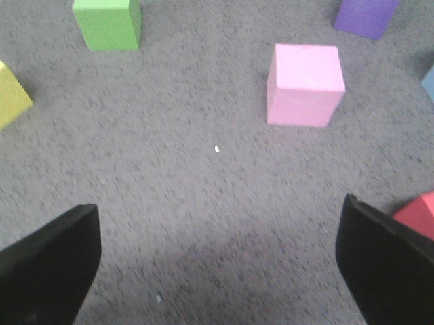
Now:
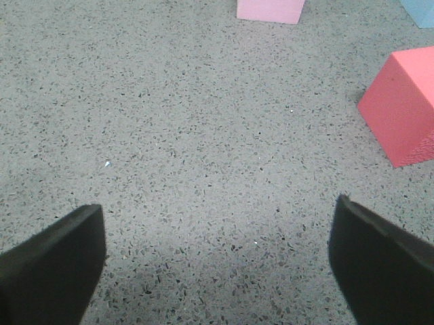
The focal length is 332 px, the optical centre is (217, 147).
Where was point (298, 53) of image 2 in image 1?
[328, 161]
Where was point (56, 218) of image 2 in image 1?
out of view
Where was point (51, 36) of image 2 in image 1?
[100, 159]
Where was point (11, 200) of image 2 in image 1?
out of view
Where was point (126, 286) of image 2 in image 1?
out of view
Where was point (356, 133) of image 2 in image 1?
hidden
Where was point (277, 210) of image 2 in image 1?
out of view
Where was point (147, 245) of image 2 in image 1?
out of view
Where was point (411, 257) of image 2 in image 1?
on the gripper
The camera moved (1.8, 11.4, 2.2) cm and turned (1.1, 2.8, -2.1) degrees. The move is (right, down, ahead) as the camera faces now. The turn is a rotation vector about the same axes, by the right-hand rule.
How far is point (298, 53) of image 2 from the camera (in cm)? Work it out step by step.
Same point in image 1: (328, 161)
Lens distortion: small
Without the rotation = (328, 161) rotated by (-1.1, -2.8, 2.1) degrees = (310, 171)
Shift in y = 171 - 53 = 118 px
Pixels from centre = 171 - 147 = 24 px
Depth = (focal length × move down - pixels from centre × move ahead) / shift = (332 × 11.4 - 24 × 2.2) / 118 = (3784.8 - 52.8) / 118 = 3732 / 118 = 31.6 cm
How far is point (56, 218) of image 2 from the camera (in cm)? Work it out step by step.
Same point in image 1: out of view, so can't triangulate
Depth ≈ 21.4 cm
